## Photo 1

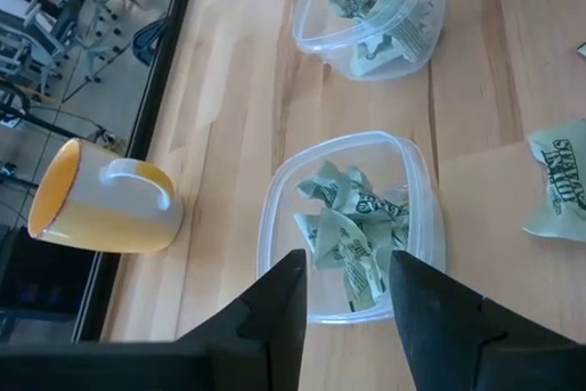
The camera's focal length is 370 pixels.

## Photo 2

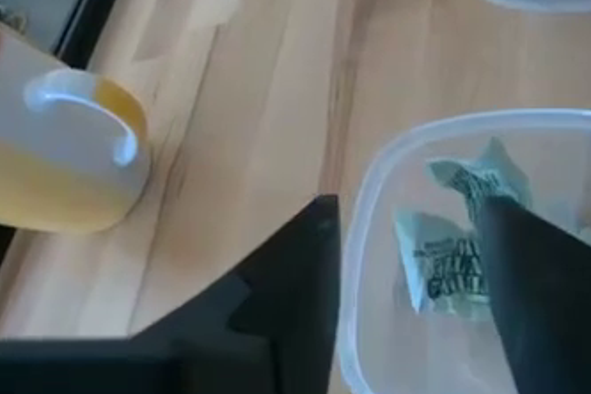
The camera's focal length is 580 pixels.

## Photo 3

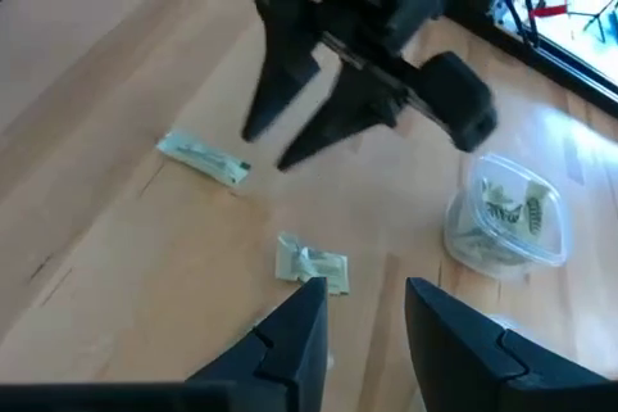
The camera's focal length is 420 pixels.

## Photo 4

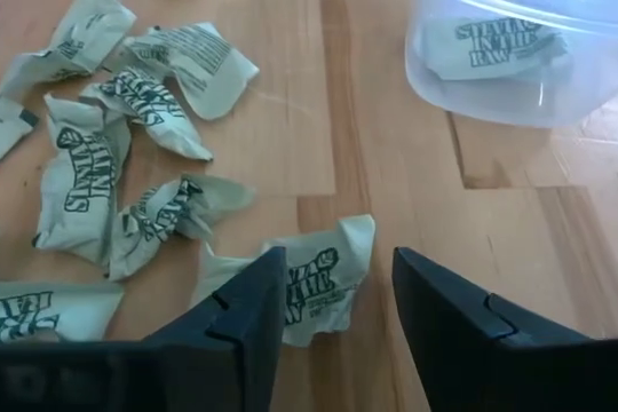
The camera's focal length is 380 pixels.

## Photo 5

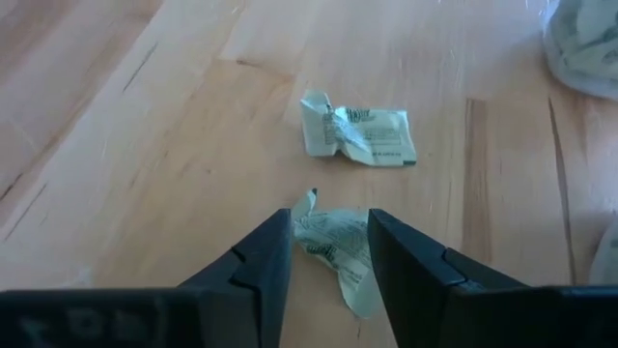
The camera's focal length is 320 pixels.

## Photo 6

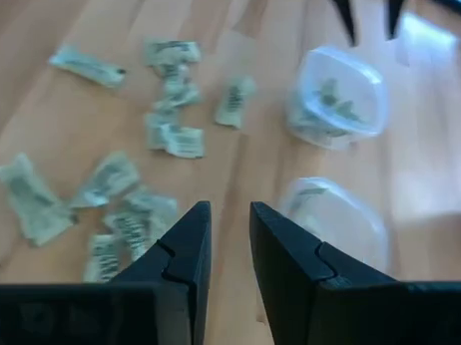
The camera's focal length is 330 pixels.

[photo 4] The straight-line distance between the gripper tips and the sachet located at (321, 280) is 0.9 centimeters.
